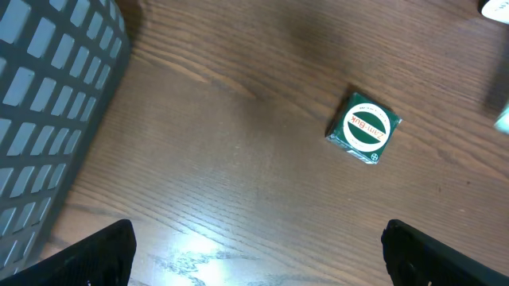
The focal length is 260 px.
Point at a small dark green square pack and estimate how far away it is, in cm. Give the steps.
Location: (361, 132)
Edge pixels: (340, 114), (387, 142)
Apparent size = √((387 − 340)² + (142 − 114)²) = 55 px
Actual size ≈ 6.4 cm
Distance from the camera = focal length × actual size / apparent size = 260 × 6.4 / 55 = 30.3 cm
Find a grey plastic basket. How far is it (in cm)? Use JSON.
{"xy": [64, 42], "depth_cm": 19.4}
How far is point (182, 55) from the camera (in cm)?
32.5
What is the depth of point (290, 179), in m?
0.317
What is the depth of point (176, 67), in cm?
32.3
